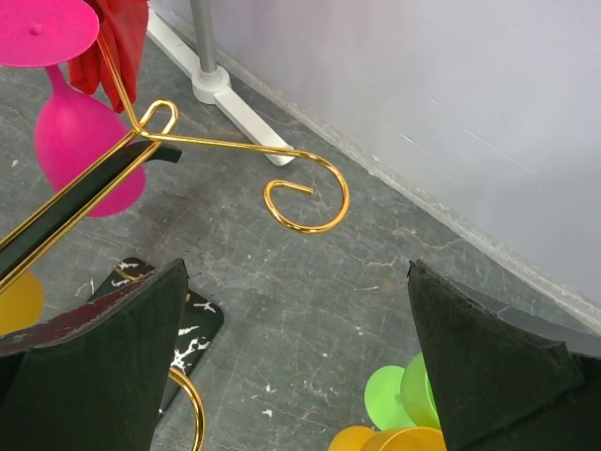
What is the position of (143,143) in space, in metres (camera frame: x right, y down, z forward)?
(-0.096, -0.050, 0.236)

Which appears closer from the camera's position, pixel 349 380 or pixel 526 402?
pixel 526 402

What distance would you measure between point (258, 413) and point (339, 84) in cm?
41.7

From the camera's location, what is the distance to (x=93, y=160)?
0.32 metres

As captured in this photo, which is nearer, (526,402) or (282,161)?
(526,402)

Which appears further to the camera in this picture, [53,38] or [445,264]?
[445,264]

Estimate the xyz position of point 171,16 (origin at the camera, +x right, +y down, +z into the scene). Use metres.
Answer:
(-0.217, -0.353, 0.650)

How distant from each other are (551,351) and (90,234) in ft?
1.68

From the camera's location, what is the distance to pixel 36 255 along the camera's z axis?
19.1 centimetres

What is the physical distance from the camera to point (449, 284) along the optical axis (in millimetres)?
114

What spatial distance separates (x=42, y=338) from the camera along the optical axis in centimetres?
7.6

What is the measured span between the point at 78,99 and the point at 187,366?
0.28 metres

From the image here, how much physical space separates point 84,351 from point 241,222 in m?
0.44

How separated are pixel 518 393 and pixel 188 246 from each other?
0.45m

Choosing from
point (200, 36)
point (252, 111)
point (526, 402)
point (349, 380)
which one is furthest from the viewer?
point (252, 111)

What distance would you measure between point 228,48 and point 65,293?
433 millimetres

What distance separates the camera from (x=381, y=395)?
442 mm

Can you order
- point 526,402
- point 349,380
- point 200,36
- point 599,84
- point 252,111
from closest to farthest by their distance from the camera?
1. point 526,402
2. point 599,84
3. point 349,380
4. point 200,36
5. point 252,111

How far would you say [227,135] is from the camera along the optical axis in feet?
1.90

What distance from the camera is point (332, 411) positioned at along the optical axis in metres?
0.43

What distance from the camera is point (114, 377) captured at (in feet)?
0.30

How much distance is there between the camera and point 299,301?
48.0cm

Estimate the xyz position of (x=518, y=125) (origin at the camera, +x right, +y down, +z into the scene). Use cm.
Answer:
(22.9, -10.5, 40.3)
